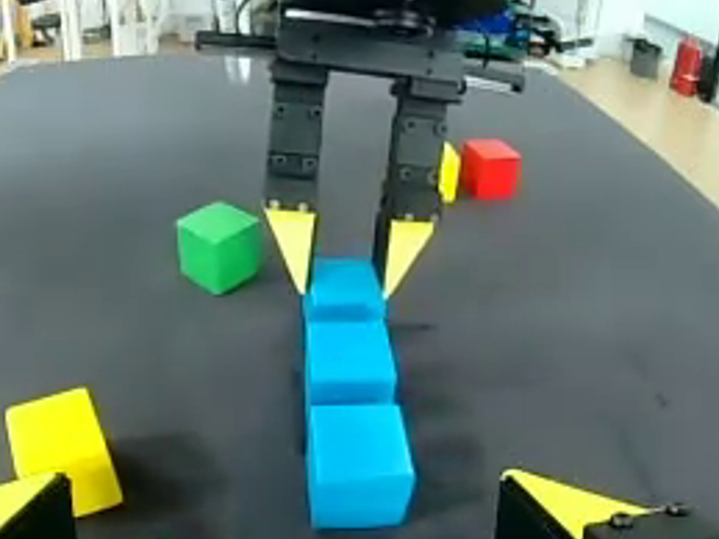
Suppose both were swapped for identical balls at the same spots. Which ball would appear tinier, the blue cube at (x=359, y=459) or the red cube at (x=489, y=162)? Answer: The red cube
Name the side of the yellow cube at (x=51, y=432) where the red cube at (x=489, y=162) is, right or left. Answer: Right
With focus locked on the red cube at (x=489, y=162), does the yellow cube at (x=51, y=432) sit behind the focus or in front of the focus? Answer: In front of the focus
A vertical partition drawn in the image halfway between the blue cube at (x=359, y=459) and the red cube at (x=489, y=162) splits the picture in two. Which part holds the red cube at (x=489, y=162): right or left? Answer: Right
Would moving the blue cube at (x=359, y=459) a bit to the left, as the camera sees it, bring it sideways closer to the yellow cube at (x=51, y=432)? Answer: Yes
